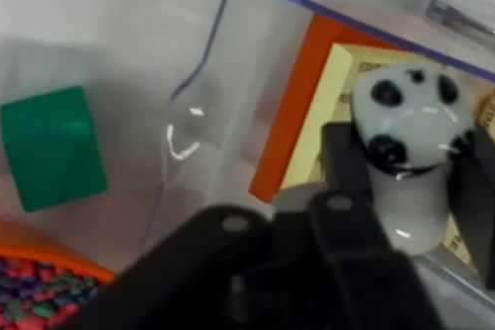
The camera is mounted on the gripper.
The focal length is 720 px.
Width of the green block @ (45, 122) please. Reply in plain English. My estimate is 2.9 cm.
